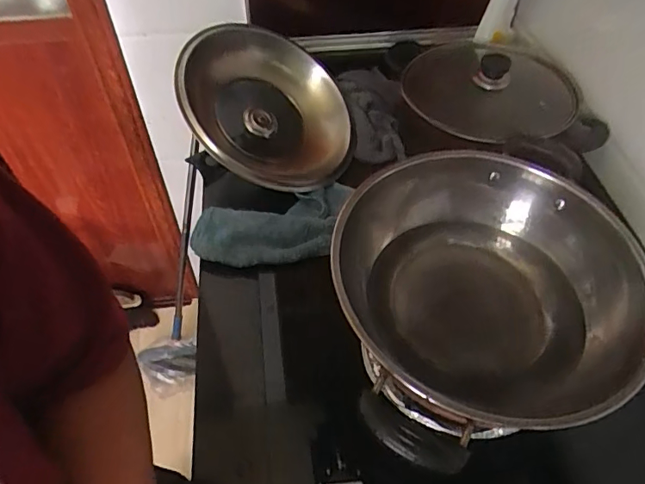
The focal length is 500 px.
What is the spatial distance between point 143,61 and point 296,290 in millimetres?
580

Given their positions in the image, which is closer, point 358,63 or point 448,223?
point 448,223

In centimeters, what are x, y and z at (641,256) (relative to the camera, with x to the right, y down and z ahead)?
(28.9, 1.3, 46.6)

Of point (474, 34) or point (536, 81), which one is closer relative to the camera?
point (536, 81)

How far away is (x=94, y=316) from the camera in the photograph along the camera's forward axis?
30.2 centimetres

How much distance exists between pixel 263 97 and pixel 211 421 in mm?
568

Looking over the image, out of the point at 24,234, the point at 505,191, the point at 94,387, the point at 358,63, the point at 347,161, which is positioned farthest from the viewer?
the point at 358,63

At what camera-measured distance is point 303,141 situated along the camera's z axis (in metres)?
0.85

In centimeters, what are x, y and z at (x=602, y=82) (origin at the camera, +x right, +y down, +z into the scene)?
(49.5, -28.3, 90.6)

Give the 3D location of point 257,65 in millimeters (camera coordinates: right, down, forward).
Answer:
(-108, -290, 824)

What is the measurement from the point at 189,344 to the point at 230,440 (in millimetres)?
528

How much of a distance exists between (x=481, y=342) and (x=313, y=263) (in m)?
0.25

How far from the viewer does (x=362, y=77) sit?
90.7 centimetres

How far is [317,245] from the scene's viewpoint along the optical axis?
0.70 m

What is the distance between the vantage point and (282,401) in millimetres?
830

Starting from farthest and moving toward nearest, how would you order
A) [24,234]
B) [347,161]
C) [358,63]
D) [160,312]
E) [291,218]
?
[160,312] → [358,63] → [347,161] → [291,218] → [24,234]

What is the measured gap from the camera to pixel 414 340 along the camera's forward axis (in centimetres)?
56.3

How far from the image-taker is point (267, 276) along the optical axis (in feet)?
2.34

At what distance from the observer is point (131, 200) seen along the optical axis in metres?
1.22

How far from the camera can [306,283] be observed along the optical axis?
712 millimetres

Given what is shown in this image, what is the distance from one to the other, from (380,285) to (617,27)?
642 mm

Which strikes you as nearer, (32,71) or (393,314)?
(393,314)

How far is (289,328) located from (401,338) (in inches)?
9.85
